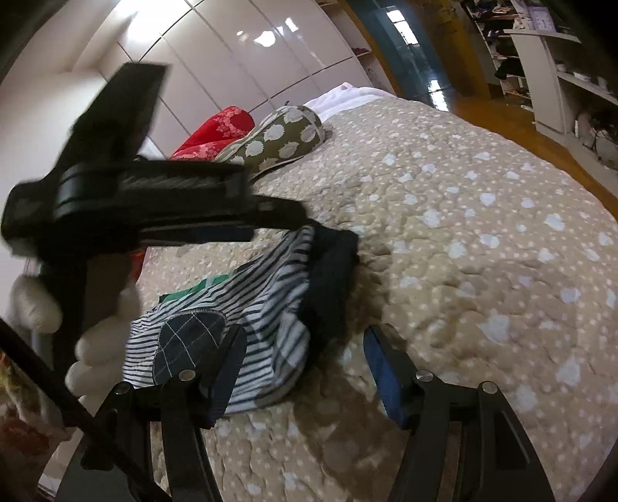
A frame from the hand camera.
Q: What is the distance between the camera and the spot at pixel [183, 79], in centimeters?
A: approx. 148.6 cm
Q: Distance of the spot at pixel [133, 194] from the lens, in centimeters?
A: approx. 6.4 cm
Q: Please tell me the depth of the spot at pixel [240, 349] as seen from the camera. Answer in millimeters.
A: approx. 108 mm
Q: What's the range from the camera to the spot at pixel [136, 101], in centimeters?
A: approx. 6.9 cm
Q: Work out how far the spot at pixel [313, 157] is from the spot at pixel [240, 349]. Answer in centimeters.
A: approx. 35.9 cm
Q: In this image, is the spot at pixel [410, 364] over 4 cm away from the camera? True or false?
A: true
